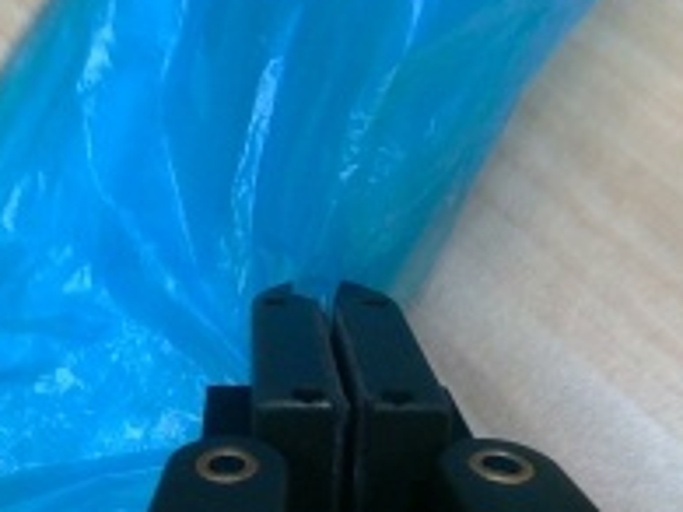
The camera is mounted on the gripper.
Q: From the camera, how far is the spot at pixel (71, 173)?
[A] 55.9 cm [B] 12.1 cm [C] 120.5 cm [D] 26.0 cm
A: [B] 12.1 cm
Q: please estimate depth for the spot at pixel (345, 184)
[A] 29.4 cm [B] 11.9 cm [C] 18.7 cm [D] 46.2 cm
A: [B] 11.9 cm
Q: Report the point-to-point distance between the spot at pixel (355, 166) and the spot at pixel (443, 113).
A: 1.7 cm
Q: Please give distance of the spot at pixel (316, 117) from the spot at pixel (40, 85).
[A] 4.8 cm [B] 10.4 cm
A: [A] 4.8 cm
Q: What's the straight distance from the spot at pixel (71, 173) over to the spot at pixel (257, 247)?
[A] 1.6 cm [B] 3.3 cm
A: [B] 3.3 cm
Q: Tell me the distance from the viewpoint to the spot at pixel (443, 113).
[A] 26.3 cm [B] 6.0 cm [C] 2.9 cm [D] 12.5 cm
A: [D] 12.5 cm
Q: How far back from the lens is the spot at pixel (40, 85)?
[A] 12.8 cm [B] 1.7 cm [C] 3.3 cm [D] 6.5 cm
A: [A] 12.8 cm
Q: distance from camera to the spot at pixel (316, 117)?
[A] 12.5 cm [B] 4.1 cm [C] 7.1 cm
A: [A] 12.5 cm
